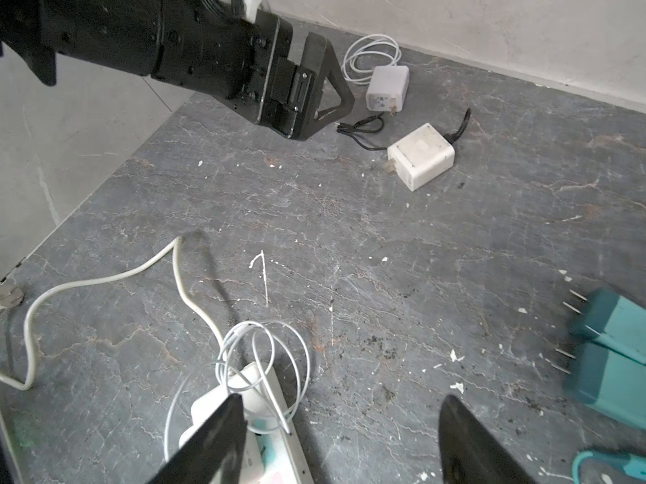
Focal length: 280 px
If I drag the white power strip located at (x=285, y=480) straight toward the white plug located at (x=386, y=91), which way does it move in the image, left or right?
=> Right
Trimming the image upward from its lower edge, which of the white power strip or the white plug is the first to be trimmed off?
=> The white power strip
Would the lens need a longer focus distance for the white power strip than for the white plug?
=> No
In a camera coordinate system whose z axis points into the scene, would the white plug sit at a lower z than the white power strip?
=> No
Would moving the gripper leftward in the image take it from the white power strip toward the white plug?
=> No
